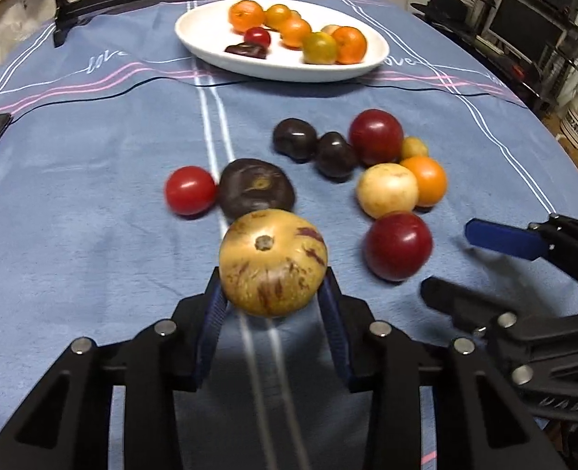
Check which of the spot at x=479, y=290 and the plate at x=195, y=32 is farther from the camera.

The farther one is the plate at x=195, y=32.

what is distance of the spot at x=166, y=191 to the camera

It's 15.2 centimetres away.

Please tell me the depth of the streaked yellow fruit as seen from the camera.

That's 10.2 centimetres.

